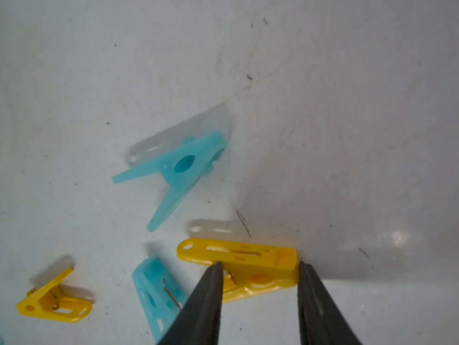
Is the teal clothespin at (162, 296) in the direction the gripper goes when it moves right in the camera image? no
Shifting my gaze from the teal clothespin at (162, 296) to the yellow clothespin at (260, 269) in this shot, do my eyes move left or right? right
